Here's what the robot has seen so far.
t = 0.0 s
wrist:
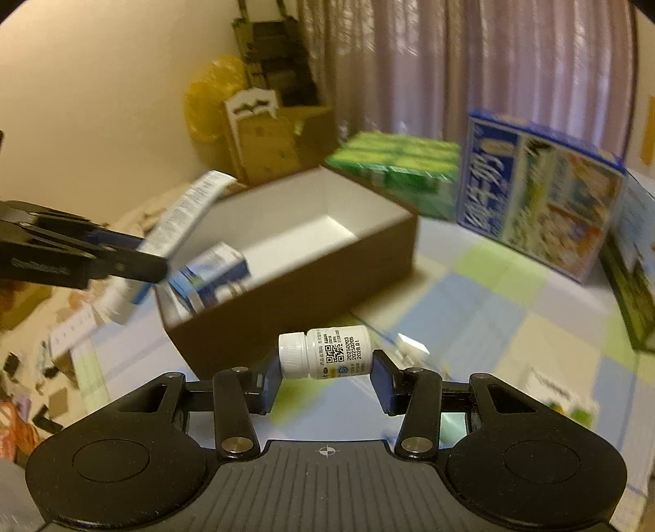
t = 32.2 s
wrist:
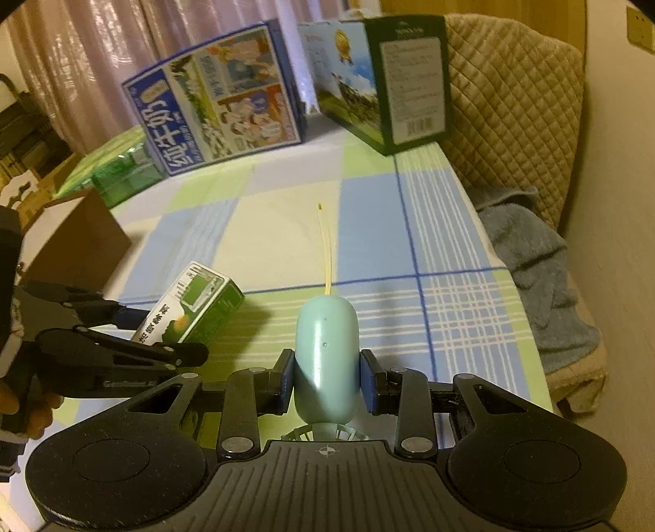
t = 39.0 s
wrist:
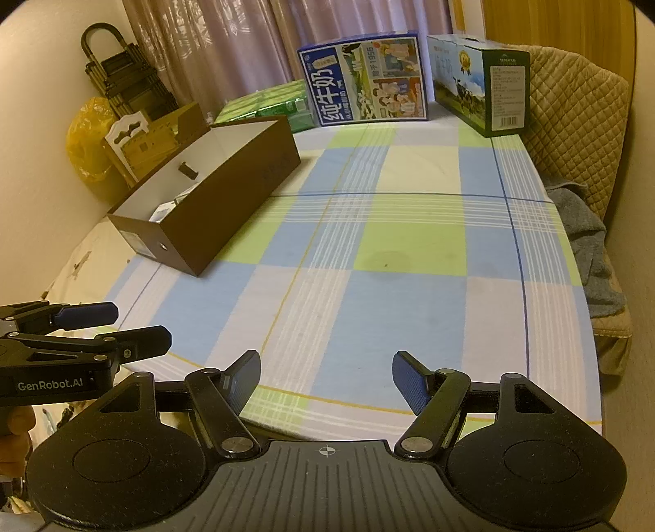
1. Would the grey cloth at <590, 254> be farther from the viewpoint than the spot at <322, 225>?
Yes
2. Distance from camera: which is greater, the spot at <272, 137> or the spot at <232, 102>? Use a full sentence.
Comparing the spot at <272, 137> with the spot at <232, 102>, the object at greater depth is the spot at <232, 102>.
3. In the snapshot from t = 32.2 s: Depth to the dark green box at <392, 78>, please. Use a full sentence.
The dark green box at <392, 78> is at a depth of 31.8 centimetres.
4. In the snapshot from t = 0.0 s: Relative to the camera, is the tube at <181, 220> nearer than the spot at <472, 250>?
Yes
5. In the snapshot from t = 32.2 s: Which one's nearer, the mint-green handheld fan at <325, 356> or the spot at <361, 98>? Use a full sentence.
The mint-green handheld fan at <325, 356> and the spot at <361, 98> differ in depth, and the closer of them is the mint-green handheld fan at <325, 356>.
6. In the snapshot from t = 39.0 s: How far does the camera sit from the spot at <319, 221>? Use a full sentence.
The distance from the camera to the spot at <319, 221> is 48.0 centimetres.
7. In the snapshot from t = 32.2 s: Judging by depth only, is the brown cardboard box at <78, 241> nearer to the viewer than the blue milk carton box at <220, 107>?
Yes
